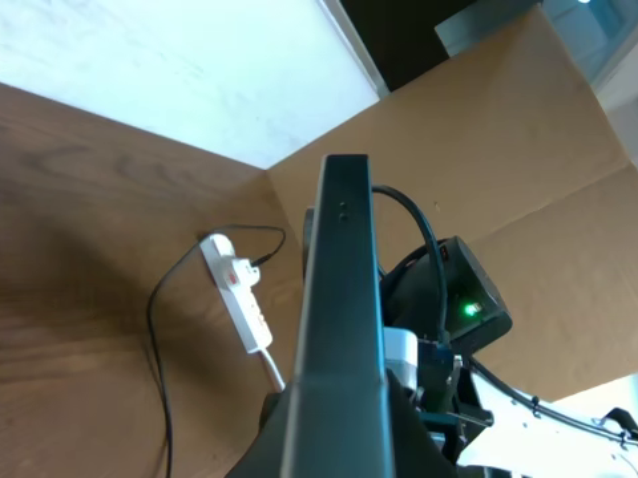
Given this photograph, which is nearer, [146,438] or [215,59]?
[146,438]

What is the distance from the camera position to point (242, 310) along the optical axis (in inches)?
28.11

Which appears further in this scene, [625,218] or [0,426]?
[625,218]

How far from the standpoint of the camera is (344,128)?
110.2cm

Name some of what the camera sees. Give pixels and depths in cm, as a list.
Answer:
- socket (235, 284): 70.3 cm

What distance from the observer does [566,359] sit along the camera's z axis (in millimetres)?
907

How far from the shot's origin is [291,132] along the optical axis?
3.360ft

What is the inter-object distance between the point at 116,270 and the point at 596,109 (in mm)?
975

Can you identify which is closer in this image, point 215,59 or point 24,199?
point 24,199

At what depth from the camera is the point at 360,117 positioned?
3.559 feet

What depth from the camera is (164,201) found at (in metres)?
0.710

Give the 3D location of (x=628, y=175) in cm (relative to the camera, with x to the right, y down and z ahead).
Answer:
(66.6, -13.7, 87.2)

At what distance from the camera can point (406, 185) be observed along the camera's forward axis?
104.0cm

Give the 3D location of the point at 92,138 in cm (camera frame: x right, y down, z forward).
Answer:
(-31.3, -14.0, 62.5)

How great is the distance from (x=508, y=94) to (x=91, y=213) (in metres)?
0.871

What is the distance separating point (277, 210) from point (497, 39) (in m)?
0.671

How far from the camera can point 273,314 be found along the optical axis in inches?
33.58

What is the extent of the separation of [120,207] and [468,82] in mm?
795
